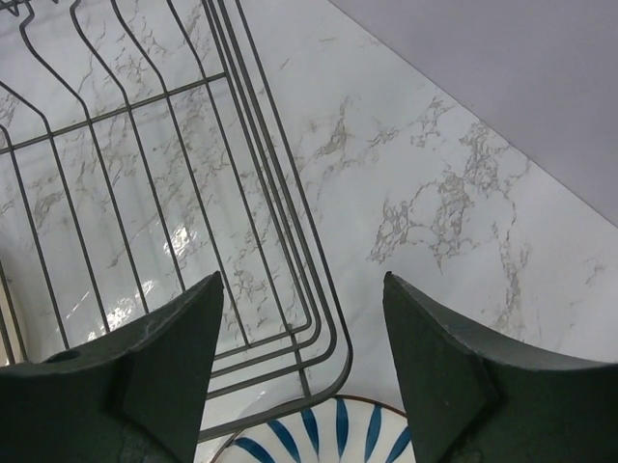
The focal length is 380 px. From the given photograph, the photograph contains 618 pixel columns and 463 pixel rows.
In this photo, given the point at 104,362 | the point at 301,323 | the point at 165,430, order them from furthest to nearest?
the point at 301,323 > the point at 165,430 > the point at 104,362

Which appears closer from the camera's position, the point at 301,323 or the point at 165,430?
the point at 165,430

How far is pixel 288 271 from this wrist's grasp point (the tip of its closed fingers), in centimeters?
13.8

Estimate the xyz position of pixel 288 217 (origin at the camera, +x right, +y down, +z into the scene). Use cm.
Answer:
(-1.5, -1.1, 29.0)

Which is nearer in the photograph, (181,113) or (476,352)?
(476,352)

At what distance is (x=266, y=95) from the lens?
298mm

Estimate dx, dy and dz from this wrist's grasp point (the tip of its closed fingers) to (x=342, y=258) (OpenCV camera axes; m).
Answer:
(0.028, -0.001, 0.137)

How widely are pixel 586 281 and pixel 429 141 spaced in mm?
157

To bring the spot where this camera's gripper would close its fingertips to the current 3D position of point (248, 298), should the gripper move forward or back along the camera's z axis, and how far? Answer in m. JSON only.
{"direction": "forward", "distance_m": 0.136}

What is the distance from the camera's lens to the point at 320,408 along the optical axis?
0.883 feet

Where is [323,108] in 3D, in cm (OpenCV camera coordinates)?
(1.3, -9.7, 29.6)

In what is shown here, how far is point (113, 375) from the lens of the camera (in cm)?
6.5

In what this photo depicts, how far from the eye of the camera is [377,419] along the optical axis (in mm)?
266

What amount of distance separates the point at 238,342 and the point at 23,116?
0.252 m

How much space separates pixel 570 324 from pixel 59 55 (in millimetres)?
452

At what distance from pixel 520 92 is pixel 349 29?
0.456ft

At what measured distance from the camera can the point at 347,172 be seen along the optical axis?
0.291 meters

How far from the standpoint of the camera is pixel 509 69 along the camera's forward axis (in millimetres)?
269

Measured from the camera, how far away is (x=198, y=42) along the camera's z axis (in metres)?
0.303

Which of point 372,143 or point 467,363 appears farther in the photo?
point 372,143

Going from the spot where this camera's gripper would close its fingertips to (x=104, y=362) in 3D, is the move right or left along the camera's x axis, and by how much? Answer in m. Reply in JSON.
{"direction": "left", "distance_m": 0.035}

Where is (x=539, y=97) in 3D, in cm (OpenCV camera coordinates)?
(16.5, -9.6, 26.7)

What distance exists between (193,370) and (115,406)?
0.046 meters

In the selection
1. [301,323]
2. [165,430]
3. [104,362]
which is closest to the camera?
[104,362]

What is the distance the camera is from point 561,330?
0.277 m

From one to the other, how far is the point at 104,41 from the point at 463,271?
33.9 centimetres

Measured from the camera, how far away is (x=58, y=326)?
0.287 meters
